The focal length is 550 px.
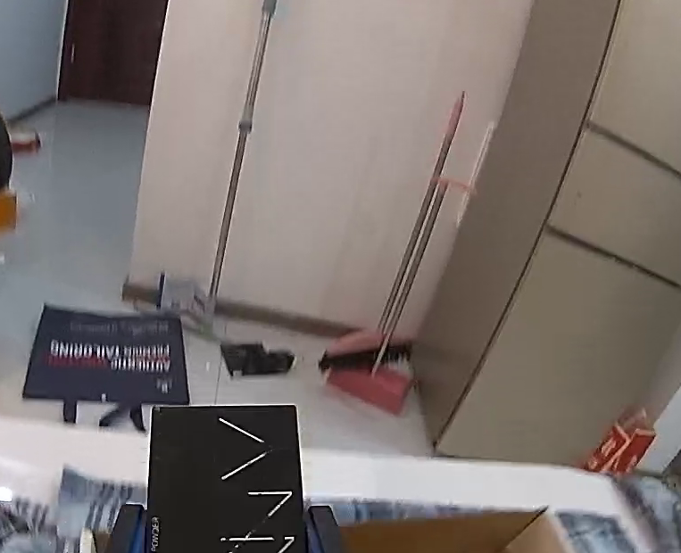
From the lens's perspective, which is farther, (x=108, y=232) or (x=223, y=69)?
(x=108, y=232)

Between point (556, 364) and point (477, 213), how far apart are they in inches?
18.63

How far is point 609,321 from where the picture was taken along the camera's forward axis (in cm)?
125.8

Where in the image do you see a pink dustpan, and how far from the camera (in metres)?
[368, 384], 1.546 metres

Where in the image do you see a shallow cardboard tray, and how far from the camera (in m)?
(510, 536), 0.273 m

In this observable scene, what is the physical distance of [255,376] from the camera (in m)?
1.504

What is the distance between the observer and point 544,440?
143.4cm

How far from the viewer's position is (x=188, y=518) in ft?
0.331

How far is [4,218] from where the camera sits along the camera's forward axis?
5.921 feet

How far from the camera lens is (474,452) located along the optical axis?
1.432 metres

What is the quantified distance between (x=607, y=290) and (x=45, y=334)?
1479mm

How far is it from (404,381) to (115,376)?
82.9cm

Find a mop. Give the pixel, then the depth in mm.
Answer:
(247,116), 1398 mm

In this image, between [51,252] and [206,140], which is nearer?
[206,140]

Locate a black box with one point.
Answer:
(223, 543)

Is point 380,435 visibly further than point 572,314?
Yes

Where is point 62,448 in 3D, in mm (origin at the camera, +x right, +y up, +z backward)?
(-148, -90, -256)

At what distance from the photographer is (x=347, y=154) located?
1507 mm

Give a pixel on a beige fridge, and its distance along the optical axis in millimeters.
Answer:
[627, 133], 1046 millimeters

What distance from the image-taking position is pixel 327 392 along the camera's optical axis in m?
1.539

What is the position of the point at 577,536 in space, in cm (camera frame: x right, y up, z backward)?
(16.9, -16.3, -31.8)

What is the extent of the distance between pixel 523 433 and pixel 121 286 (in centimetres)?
132.4
